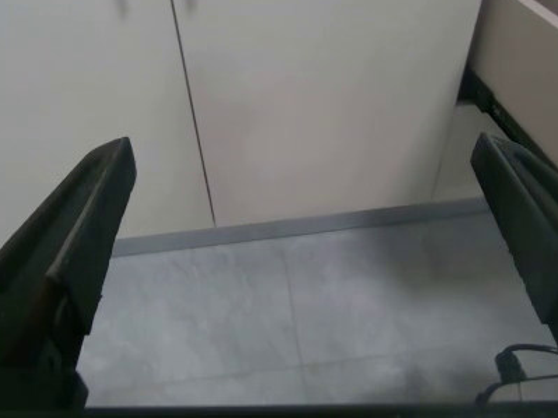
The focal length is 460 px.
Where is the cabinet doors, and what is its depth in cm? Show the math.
Pixel: (290, 69)
Edge pixels: (186, 70), (460, 70)
Span in pixels = 460 - 186 = 274 px
Physical span ≈ 40.4 cm
Depth = focal length × physical span / span in pixels = 460 × 40.4 / 274 = 67.8 cm
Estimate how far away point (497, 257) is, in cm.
92.3
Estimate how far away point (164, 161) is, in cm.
72.8
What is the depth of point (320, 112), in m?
0.70
